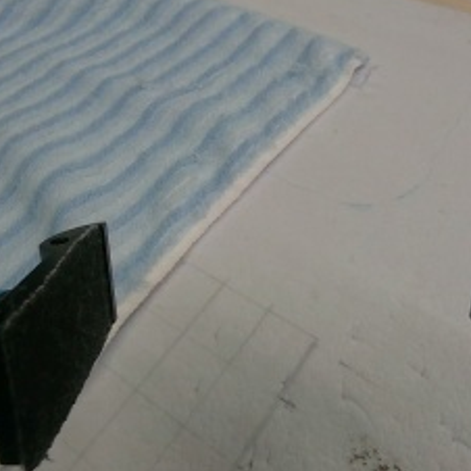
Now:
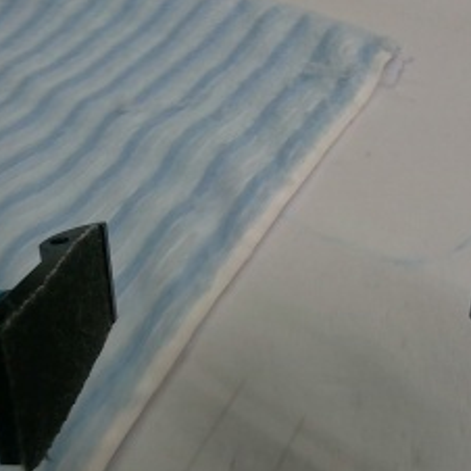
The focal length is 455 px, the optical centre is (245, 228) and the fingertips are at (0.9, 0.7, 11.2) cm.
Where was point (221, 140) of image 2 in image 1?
[221, 113]
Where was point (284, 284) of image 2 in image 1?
[264, 216]
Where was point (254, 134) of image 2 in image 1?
[248, 112]
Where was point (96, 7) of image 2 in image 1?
[123, 15]
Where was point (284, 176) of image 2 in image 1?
[269, 142]
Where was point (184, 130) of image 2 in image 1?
[191, 104]
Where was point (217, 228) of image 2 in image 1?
[214, 175]
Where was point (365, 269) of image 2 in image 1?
[327, 209]
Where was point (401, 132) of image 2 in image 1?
[364, 117]
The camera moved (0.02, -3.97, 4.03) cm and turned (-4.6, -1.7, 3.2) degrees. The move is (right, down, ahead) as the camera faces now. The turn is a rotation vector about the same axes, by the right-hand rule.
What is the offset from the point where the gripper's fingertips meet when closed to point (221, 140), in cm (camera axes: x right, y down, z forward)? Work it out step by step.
In image 1: (221, 113)
Lens distortion: small
Without the rotation = (221, 113) rotated by (4.6, 1.7, -3.2) degrees = (227, 75)
Disparity in y = 75 - 140 = -65 px
Pixels from centre = 75 - 228 = -153 px
Depth = (focal length × move down - pixels from centre × move ahead) / disparity = (455 × (-3.97) - (-153) × 4.03) / (-65) = (-1806.35 - (-616.59)) / (-65) = -1189.76 / (-65) = 18.3 cm
Right of the camera = (x - centre x) × depth / focal length = (221 - 245) × 18.3 / 455 = -1.0 cm
Down from the camera = (y - centre y) × depth / focal length = (140 - 228) × 18.3 / 455 = -3.5 cm
Offset = (right, down, depth) - fingertips = (-1.0, -3.5, 18.3) - (0.9, 0.7, 11.2) = (-1.9, -4.2, 7.1) cm
Between the fingers? no
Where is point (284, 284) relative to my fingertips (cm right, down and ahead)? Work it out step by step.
In image 1: (264, 216)
Lens distortion: small
Without the rotation = (264, 216) rotated by (4.6, 1.7, -3.2) degrees = (276, 178)
Disparity in y = 178 - 284 = -106 px
Pixels from centre = 178 - 228 = -50 px
Depth = (focal length × move down - pixels from centre × move ahead) / disparity = (455 × (-3.97) - (-50) × 4.03) / (-106) = (-1806.35 - (-201.5)) / (-106) = -1604.85 / (-106) = 15.1 cm
Right of the camera = (x - centre x) × depth / focal length = (284 - 245) × 15.1 / 455 = 1.3 cm
Down from the camera = (y - centre y) × depth / focal length = (284 - 228) × 15.1 / 455 = 1.9 cm
Offset = (right, down, depth) - fingertips = (1.3, 1.9, 15.1) - (0.9, 0.7, 11.2) = (0.4, 1.2, 3.9) cm
Between the fingers? no
